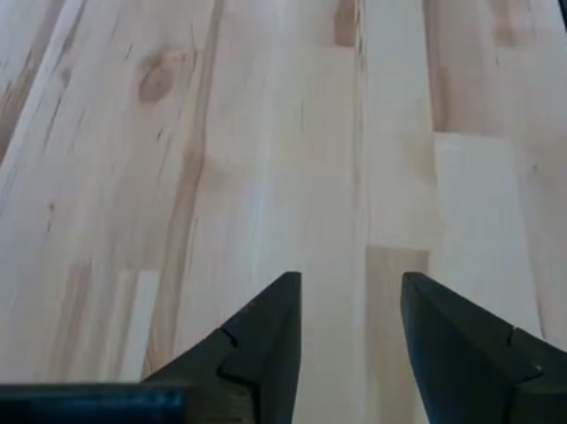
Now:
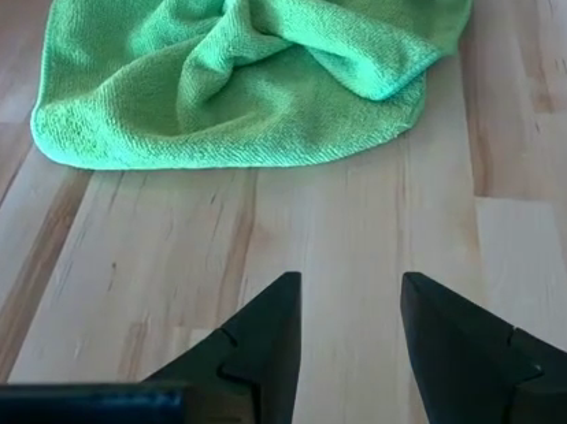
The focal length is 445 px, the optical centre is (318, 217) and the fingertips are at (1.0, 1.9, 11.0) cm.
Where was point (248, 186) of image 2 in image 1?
[197, 121]
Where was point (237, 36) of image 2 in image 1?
out of view
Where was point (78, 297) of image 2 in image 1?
[12, 241]
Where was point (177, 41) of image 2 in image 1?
out of view
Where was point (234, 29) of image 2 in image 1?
out of view
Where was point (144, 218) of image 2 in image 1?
[83, 156]
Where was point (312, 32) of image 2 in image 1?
out of view
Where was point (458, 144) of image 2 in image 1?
[417, 79]
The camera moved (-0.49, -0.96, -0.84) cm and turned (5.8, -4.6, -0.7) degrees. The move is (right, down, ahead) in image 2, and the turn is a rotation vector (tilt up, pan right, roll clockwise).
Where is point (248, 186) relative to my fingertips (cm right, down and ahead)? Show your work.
Match in image 1: (197, 121)
Lens distortion: small
Without the rotation = (197, 121) rotated by (-5.8, 4.6, 0.7) degrees = (237, 167)
Parallax in y = 167 - 186 = -19 px
Pixels from centre = 167 - 217 = -50 px
Depth = (focal length · move down - pixels from centre · move ahead) / parallax = (445 · (-0.96) - (-50) · (-0.84)) / (-19) = (-427.2 - 42) / (-19) = -469.2 / (-19) = 24.7 cm
Right of the camera = (x - centre x) · depth / focal length = (248 - 318) · 24.7 / 445 = -3.9 cm
Down from the camera = (y - centre y) · depth / focal length = (186 - 217) · 24.7 / 445 = -1.7 cm
Offset = (right, down, depth) - fingertips = (-3.9, -1.7, 24.7) - (1.0, 1.9, 11.0) = (-4.9, -3.6, 13.7) cm
Would the fingertips close on that exact spot? no
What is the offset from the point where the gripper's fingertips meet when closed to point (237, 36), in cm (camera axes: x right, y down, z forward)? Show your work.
Match in image 1: out of view, so can't triangulate
Depth ≈ 27.1 cm
Right of the camera = (x - centre x) · depth / focal length = (237 - 318) · 27.1 / 445 = -4.9 cm
Down from the camera = (y - centre y) · depth / focal length = (36 - 217) · 27.1 / 445 = -11.0 cm
Offset = (right, down, depth) - fingertips = (-4.9, -11.0, 27.1) - (1.0, 1.9, 11.0) = (-5.9, -12.9, 16.1) cm
Would the fingertips close on that exact spot? no
